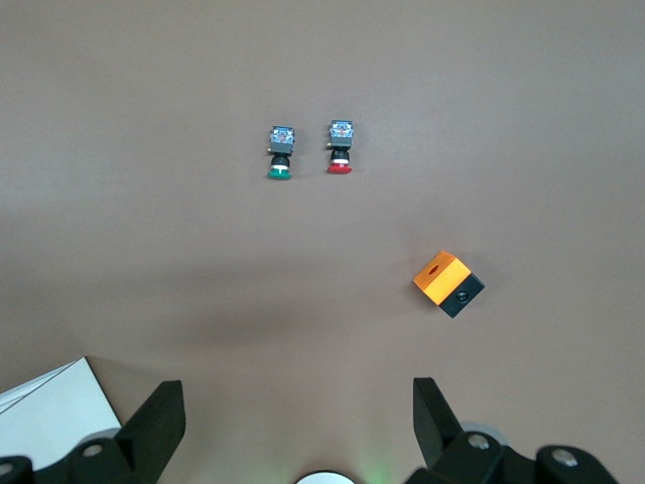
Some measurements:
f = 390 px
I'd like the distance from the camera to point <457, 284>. around 58.6 cm
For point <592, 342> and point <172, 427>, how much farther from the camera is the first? around 53.9 cm
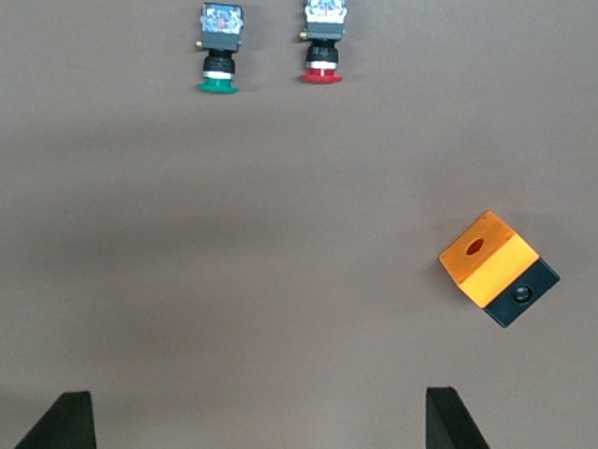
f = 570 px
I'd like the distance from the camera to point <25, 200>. around 56.4 cm
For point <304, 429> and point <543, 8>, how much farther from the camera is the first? around 14.0 cm
